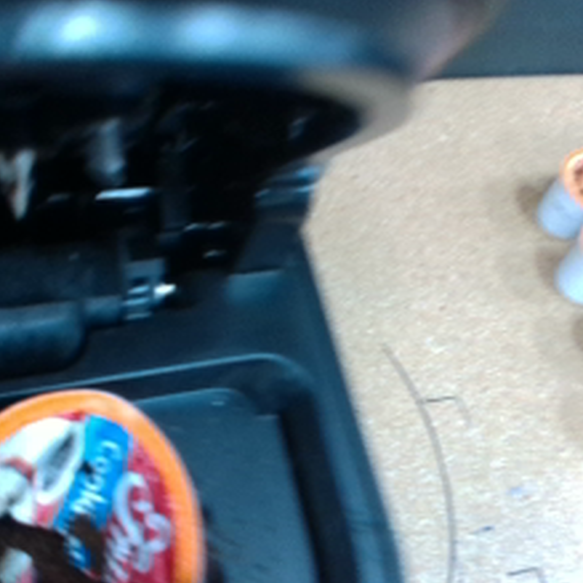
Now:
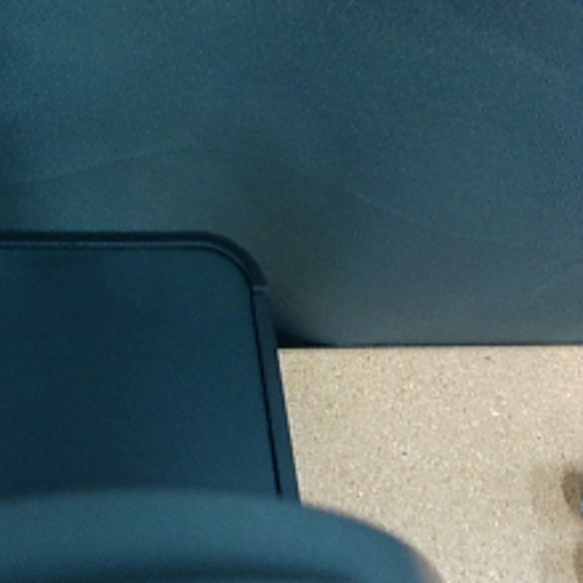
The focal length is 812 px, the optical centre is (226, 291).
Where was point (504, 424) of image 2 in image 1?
[454, 147]
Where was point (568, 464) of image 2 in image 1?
[521, 179]
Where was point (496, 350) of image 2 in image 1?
[439, 82]
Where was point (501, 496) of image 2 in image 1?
[456, 210]
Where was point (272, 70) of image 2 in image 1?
out of view
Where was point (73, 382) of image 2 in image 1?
out of view
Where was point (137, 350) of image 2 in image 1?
out of view
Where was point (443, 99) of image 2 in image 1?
out of view
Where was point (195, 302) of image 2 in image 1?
out of view
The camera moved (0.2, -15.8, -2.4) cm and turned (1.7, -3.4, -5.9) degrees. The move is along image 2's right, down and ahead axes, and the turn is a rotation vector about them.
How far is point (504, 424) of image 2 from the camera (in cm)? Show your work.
Same point in image 1: (454, 147)
Lens distortion: small
Without the rotation = (454, 147) rotated by (-1.7, 3.4, 5.9) degrees = (518, 196)
Disparity in y = 196 - 424 = -228 px
Pixels from centre = 196 - 291 = -95 px
Depth = (focal length * move down - pixels from centre * move ahead) / disparity = (812 * (-15.8) - (-95) * (-2.4)) / (-228) = (-12829.6 - 228) / (-228) = -13057.6 / (-228) = 57.3 cm
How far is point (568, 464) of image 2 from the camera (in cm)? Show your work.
Same point in image 1: (521, 179)
Lens distortion: small
Without the rotation = (521, 179) rotated by (-1.7, 3.4, 5.9) degrees = (585, 235)
Disparity in y = 235 - 464 = -229 px
Pixels from centre = 235 - 291 = -56 px
Depth = (focal length * move down - pixels from centre * move ahead) / disparity = (812 * (-15.8) - (-56) * (-2.4)) / (-229) = (-12829.6 - 134.4) / (-229) = -12964 / (-229) = 56.6 cm
